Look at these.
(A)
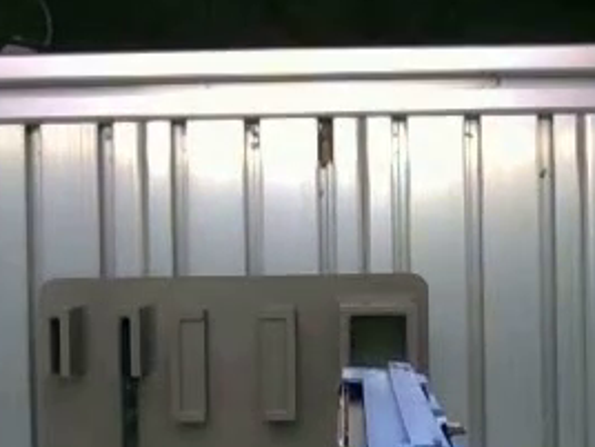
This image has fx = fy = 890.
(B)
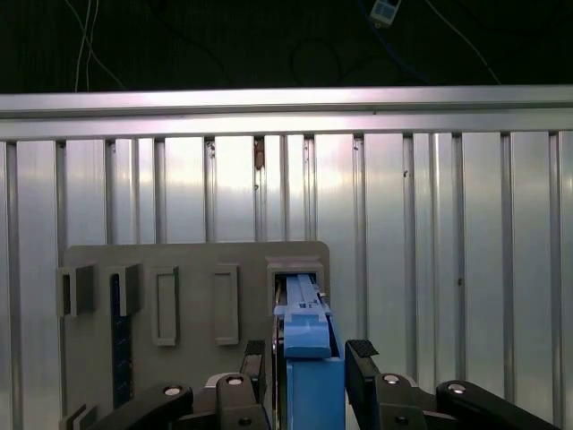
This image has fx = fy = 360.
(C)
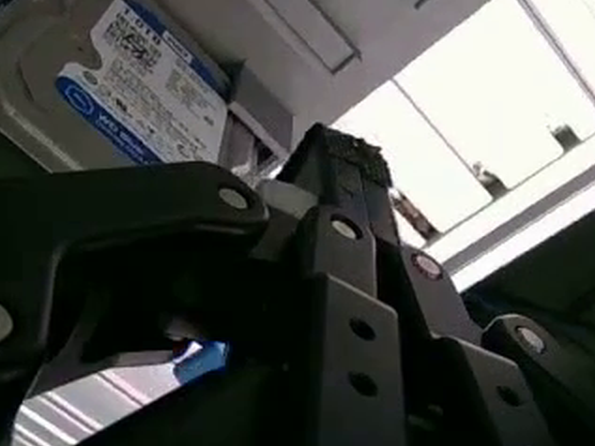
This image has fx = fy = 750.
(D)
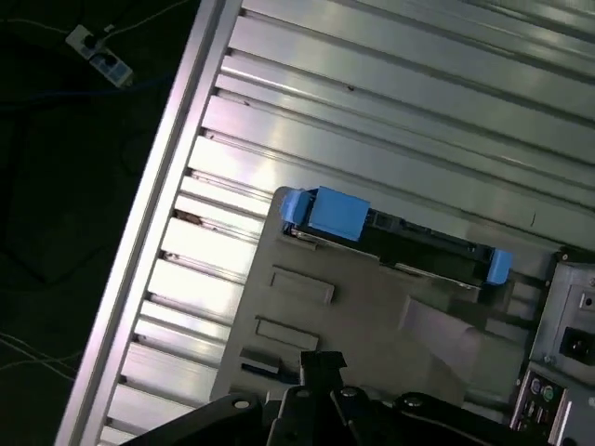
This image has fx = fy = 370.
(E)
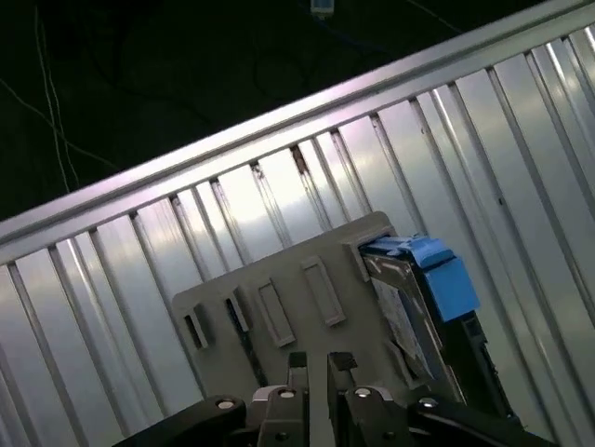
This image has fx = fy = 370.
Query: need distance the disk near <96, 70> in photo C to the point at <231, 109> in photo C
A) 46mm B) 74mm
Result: B
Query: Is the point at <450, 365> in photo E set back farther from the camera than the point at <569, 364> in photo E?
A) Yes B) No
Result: B
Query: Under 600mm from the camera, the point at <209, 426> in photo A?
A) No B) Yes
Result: B
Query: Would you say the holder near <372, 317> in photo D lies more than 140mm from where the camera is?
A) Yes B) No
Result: A
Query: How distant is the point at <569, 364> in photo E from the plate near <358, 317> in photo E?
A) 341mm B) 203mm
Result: B
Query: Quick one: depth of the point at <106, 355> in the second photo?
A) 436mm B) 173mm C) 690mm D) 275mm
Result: D
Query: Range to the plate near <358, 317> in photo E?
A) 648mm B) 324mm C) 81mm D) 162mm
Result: B
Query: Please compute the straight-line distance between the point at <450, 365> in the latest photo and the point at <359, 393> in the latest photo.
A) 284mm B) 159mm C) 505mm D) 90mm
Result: D
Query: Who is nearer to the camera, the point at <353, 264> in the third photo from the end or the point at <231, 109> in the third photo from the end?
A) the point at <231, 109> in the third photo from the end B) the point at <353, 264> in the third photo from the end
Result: B
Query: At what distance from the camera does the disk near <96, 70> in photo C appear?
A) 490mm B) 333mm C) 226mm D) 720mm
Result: C
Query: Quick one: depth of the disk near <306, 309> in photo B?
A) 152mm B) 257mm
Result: A
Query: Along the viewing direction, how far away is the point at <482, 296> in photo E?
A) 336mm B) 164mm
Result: A
